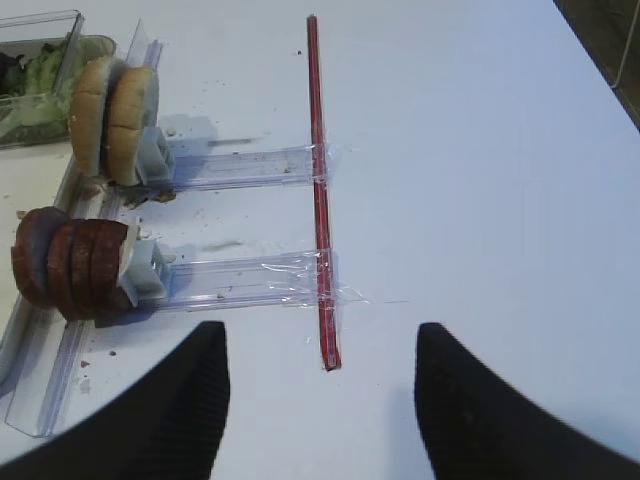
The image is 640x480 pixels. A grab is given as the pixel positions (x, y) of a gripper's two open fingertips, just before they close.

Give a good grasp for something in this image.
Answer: [[65, 126], [173, 95]]

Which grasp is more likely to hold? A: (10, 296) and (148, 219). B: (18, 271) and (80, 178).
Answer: A

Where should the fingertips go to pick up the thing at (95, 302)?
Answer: [[15, 311], [152, 224]]

